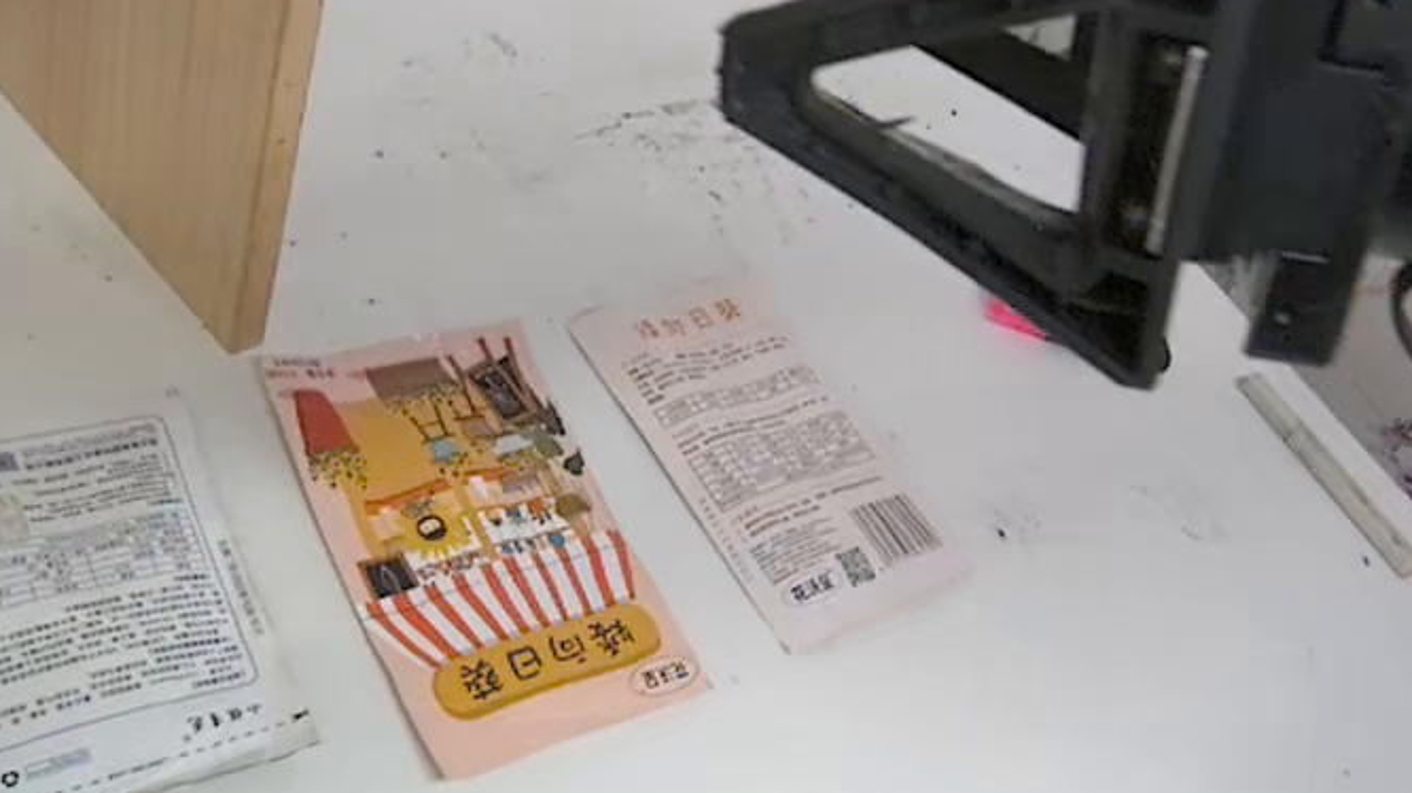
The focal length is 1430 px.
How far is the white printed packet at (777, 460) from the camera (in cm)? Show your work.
Actual size ≈ 16.7 cm
Edges: (670, 301), (881, 616)
Size in the image = √((881 - 670)² + (616 - 301)²) = 379 px
Distance = focal length · actual size / size in the image = 1430 · 16.7 / 379 = 63.0 cm
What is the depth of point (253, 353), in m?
0.543
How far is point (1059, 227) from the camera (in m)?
0.212
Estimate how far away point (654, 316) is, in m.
0.637
